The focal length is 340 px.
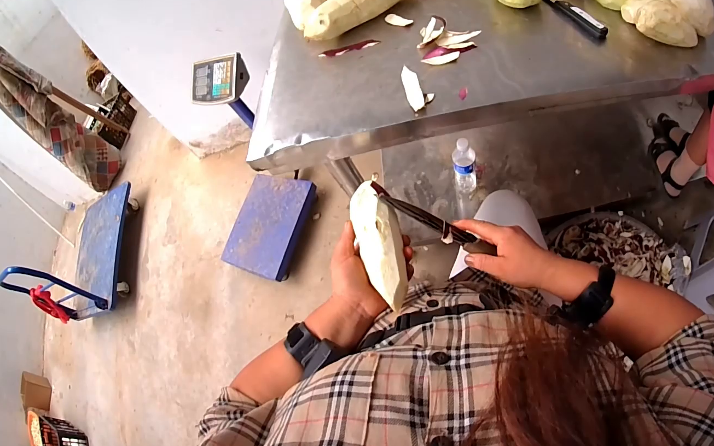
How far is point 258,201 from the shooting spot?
52.71 inches

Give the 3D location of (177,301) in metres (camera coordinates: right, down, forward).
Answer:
(-0.858, 0.387, 1.402)

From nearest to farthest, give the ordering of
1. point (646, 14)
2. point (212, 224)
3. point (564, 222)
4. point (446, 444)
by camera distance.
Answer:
point (446, 444), point (646, 14), point (564, 222), point (212, 224)

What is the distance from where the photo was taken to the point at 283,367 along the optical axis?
0.353m

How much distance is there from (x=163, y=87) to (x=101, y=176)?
51.05 inches

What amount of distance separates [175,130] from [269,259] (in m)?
1.048

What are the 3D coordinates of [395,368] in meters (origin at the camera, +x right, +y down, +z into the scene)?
(0.027, 0.109, 0.233)

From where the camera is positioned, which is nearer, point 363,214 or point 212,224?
point 363,214

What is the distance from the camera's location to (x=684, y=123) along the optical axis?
29.74 inches

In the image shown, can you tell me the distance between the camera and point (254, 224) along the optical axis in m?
1.285

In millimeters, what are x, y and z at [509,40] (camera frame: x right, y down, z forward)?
(218, -262, 394)

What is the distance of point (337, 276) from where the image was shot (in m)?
0.391

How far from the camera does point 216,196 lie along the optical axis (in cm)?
156.8

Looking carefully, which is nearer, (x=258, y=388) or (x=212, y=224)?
(x=258, y=388)

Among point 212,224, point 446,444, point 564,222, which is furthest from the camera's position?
point 212,224

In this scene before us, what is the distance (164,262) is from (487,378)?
67.64 inches

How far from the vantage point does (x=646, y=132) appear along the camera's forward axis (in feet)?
2.847

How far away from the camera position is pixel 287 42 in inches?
21.71

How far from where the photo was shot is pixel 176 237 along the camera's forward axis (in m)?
1.584

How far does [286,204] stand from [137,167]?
1.504m

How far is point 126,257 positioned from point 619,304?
2.223 meters

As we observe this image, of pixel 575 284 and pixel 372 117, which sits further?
pixel 372 117

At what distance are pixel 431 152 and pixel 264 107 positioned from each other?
2.326 feet
